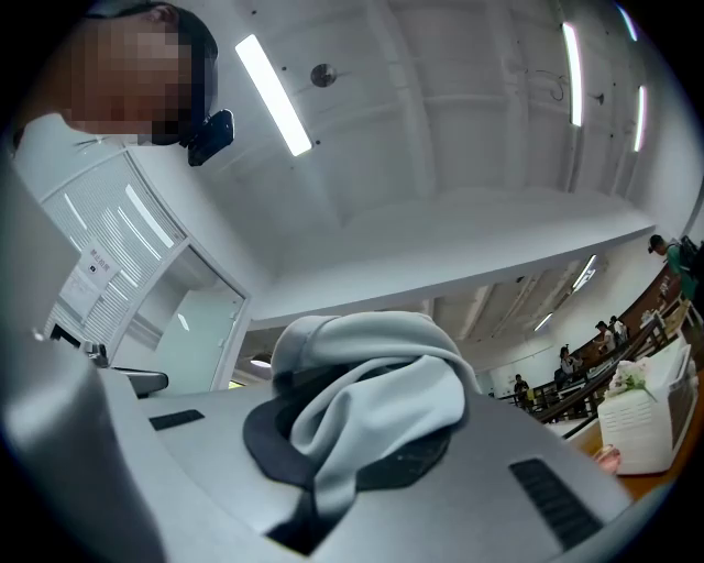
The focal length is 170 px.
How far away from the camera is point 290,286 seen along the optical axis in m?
2.029

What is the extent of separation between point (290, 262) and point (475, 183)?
10.171 feet

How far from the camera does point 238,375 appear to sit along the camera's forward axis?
3763 mm

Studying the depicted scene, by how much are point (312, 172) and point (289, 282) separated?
58.35 inches

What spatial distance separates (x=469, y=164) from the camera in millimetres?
1802

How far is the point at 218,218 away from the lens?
159.7 cm

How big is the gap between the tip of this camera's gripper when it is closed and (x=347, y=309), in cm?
148.4

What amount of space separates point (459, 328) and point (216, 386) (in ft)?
20.011

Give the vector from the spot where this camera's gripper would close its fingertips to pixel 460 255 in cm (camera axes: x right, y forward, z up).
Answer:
(105.3, 133.8, 32.1)

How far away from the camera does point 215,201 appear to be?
5.134ft

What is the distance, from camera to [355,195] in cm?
228.7

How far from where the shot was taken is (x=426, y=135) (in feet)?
5.170

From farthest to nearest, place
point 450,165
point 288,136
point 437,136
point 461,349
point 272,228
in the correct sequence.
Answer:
1. point 461,349
2. point 272,228
3. point 450,165
4. point 437,136
5. point 288,136

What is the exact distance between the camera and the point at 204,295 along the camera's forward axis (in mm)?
1407

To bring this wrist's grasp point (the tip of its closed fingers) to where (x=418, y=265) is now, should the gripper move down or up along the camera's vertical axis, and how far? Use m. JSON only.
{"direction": "up", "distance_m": 0.224}

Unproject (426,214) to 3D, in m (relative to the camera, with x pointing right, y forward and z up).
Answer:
(0.991, 2.047, 0.922)

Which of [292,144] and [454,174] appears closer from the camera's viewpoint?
[292,144]

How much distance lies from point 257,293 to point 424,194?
2.693 metres

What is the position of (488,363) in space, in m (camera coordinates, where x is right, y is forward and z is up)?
(4.697, 4.460, -2.776)

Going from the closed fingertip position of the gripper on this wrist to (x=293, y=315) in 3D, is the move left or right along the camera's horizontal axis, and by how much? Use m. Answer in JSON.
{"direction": "left", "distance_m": 0.620}

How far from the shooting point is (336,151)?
182.4 cm

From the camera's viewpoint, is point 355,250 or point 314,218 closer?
point 355,250

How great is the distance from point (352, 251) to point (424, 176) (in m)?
1.477

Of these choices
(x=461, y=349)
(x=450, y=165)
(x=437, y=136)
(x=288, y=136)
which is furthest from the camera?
(x=461, y=349)

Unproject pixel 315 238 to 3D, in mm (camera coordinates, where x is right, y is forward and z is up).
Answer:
(-603, 2575, 722)

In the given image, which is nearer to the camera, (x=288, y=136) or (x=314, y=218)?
(x=288, y=136)

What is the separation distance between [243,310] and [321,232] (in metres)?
1.619
